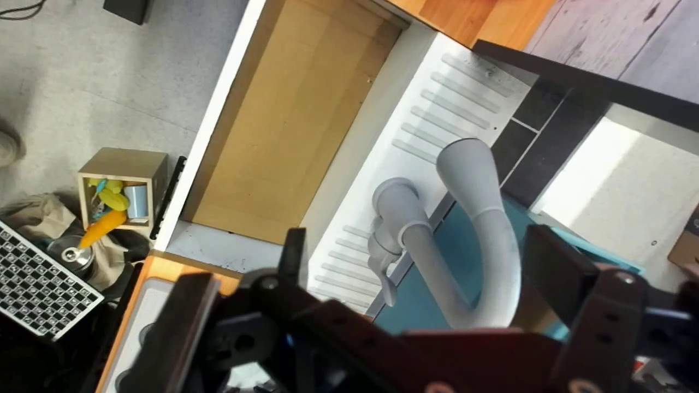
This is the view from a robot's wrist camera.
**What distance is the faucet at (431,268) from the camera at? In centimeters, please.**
32.7

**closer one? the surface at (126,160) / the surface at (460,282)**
surface at (460,282)

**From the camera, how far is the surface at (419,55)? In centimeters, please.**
39.0

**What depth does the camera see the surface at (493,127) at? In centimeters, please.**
42.6

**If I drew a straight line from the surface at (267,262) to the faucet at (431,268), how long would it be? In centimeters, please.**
26.0

